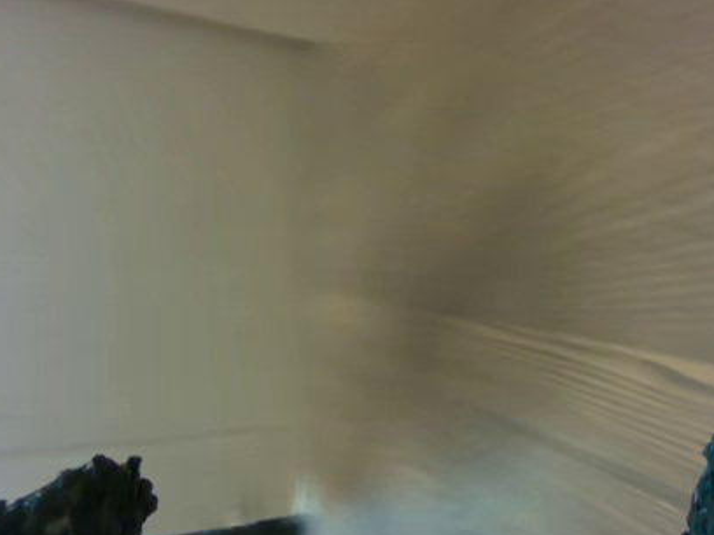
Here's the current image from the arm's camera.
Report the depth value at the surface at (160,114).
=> 84.5 cm
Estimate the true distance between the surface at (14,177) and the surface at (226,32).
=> 35.0 cm
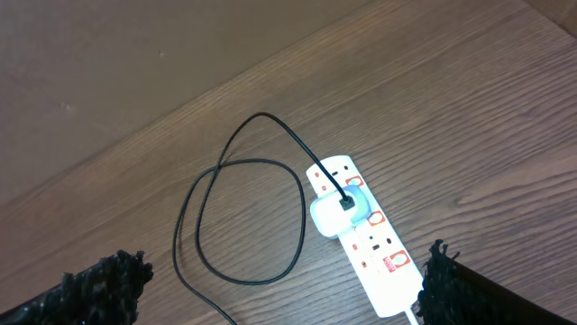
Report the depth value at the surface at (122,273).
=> 8.3 cm
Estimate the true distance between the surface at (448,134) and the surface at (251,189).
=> 29.8 cm
